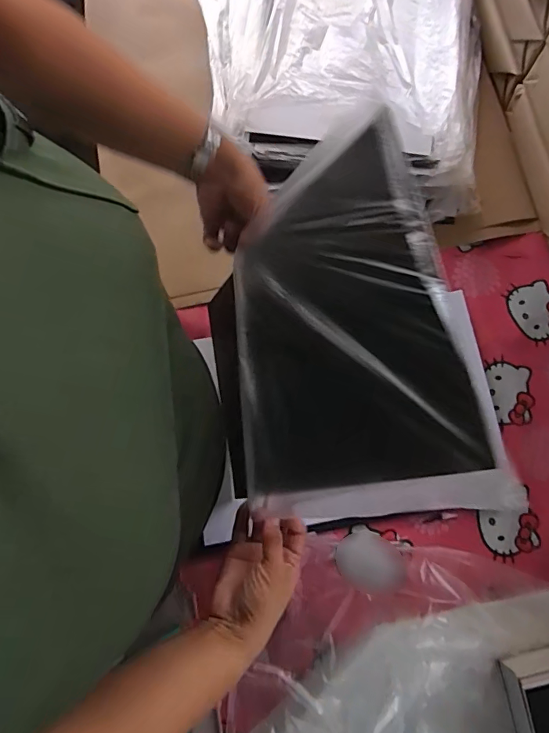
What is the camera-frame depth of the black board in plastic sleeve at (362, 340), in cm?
38.4
